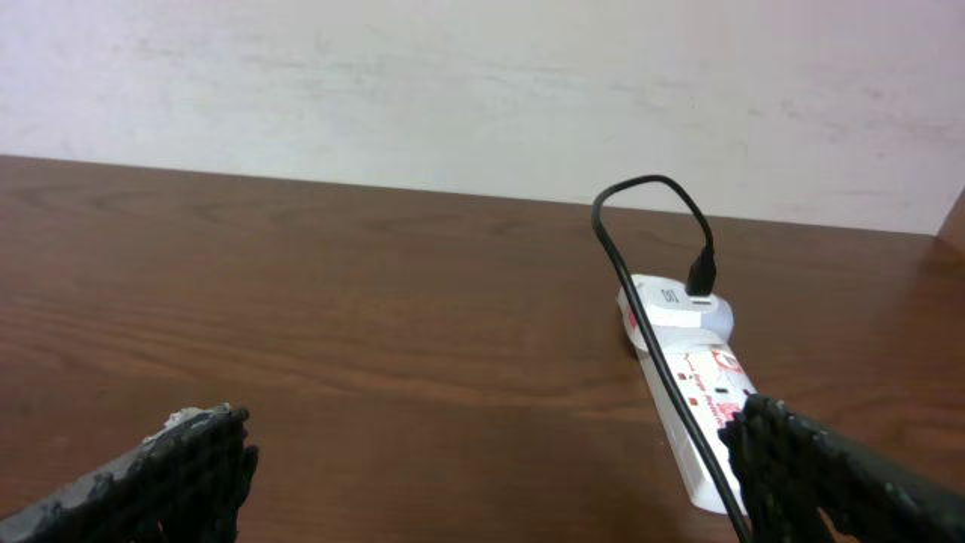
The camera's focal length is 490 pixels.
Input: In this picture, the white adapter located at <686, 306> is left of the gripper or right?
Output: right
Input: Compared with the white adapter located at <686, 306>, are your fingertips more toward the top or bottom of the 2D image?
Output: bottom
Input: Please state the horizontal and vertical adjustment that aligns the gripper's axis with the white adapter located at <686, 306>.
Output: 15.4 cm right and 10.6 cm down
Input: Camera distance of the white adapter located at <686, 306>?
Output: 36.5 cm
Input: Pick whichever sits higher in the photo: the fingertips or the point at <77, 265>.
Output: the point at <77, 265>
